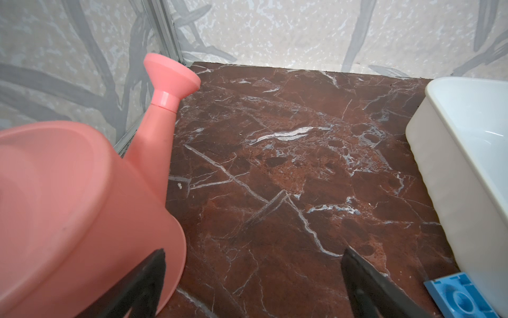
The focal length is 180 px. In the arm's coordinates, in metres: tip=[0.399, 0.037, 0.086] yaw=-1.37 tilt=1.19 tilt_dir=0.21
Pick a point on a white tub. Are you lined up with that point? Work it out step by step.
White tub: at (457, 189)
Where the gripper would land if lowered straight down: (254, 283)
Offset right in the picture ~ 0.176 m
Offset up in the picture ~ 0.057 m
Picture right, in the arm's axes = (cos(yaw), sin(yaw)) = (cos(-1.37), sin(-1.37)) = (0.199, -0.980)
Picture up, in the arm's axes = (-sin(yaw), cos(yaw)) = (0.980, 0.199)
Move = offset right * picture right + offset up * picture up = 0.176 * (0.199, -0.980) + 0.057 * (0.980, 0.199) = (0.091, -0.161) m
Goal = tip + move = (0.399, 0.037) + (0.091, -0.161) = (0.490, -0.124) m
Distance to move = sqrt(0.091**2 + (-0.161)**2) = 0.185 m
Lined up (within 0.02 m)? 0.185 >= 0.02, so no
